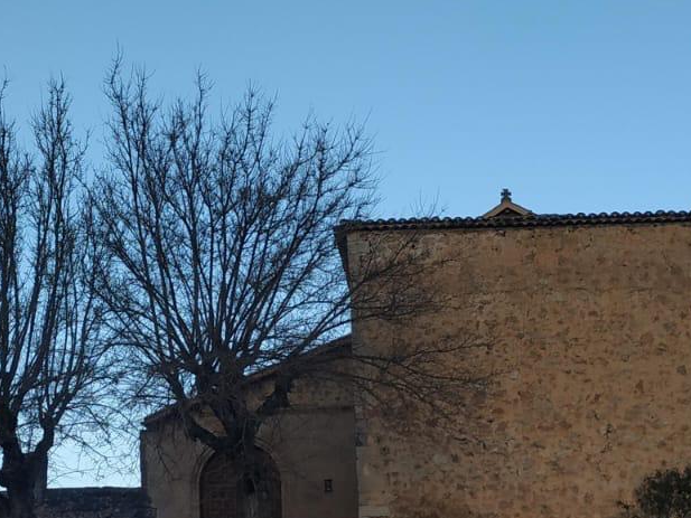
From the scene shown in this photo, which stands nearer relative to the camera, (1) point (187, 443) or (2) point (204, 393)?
(2) point (204, 393)

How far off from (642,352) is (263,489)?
743cm

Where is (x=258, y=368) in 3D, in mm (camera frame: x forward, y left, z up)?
(22809, 1446, -1813)

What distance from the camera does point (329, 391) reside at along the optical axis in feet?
90.0

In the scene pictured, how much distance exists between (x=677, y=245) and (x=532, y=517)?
5633 mm

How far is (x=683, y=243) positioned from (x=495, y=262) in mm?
3413

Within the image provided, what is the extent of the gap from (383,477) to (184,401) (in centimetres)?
427

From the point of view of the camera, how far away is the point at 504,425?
24.6m

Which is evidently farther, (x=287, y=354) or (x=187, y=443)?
(x=187, y=443)

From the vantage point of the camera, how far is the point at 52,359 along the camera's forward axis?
2188 cm

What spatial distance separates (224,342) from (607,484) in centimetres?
727

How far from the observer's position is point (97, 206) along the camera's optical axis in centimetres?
2277

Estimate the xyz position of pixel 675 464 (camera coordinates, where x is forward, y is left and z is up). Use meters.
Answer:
(24.47, -5.61, -3.52)

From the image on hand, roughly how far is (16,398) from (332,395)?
7.84 m

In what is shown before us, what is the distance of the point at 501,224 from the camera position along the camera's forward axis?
2555 centimetres

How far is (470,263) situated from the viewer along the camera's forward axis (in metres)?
25.3

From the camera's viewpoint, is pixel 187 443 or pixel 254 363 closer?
pixel 254 363

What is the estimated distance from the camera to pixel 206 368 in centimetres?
2197

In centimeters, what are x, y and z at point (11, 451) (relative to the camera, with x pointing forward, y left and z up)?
(2127, 521, -302)

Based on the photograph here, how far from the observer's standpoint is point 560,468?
961 inches

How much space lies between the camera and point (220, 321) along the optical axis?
2223 centimetres
